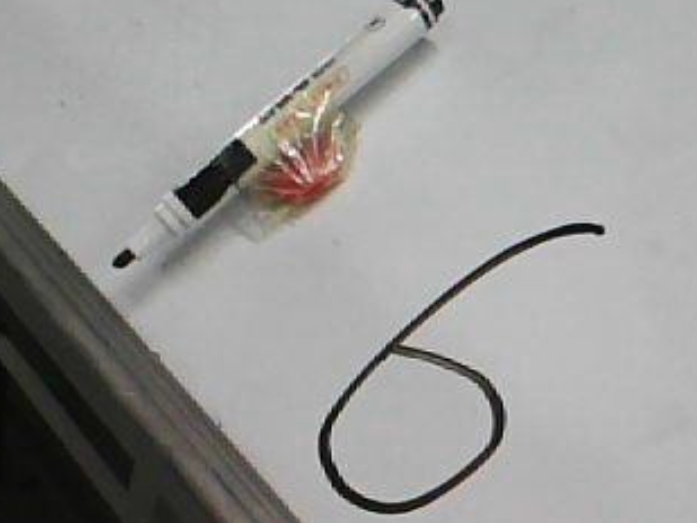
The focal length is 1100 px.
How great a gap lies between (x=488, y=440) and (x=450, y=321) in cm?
4.1

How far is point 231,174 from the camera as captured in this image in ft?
1.210

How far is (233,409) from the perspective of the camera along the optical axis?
34.5cm

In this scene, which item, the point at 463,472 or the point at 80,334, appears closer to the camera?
the point at 463,472

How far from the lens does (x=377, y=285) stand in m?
0.351

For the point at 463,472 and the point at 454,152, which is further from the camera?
the point at 454,152

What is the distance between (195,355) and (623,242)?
0.139 m

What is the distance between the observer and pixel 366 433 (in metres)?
0.328

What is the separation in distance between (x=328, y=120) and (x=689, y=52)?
4.58 inches

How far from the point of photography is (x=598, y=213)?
0.337m

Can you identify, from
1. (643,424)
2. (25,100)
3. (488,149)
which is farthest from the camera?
(25,100)

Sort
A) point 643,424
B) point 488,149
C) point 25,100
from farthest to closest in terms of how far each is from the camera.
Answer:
point 25,100 → point 488,149 → point 643,424

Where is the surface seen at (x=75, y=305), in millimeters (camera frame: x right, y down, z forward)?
(-94, 15, 377)

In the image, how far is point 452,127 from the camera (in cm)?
37.0

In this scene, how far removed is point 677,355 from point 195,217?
6.43 inches

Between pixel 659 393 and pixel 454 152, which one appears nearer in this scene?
pixel 659 393

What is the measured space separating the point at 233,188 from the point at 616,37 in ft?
0.438

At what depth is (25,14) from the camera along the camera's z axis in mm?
471

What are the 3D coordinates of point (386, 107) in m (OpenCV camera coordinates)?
(0.013, -0.053, 0.384)

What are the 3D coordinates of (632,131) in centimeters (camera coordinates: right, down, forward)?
(8.6, -3.9, 34.6)

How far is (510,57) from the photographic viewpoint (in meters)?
0.376

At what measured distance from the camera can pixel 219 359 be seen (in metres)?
0.356

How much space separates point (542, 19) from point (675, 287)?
4.37 inches
